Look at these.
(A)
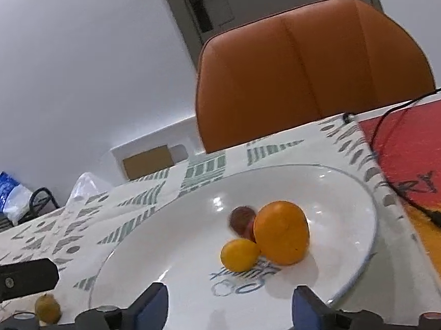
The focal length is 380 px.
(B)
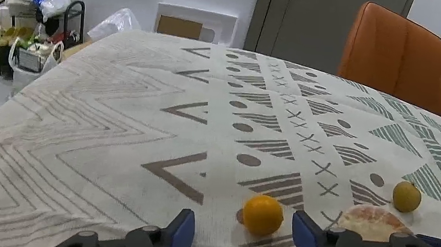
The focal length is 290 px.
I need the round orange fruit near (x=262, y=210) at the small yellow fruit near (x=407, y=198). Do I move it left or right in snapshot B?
Right.
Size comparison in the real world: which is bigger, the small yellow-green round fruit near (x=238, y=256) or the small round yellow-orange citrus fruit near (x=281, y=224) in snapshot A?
The small round yellow-orange citrus fruit.
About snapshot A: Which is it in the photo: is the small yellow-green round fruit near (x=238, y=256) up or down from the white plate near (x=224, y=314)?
Up.
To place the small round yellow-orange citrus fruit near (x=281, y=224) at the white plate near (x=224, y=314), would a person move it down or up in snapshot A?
Down.
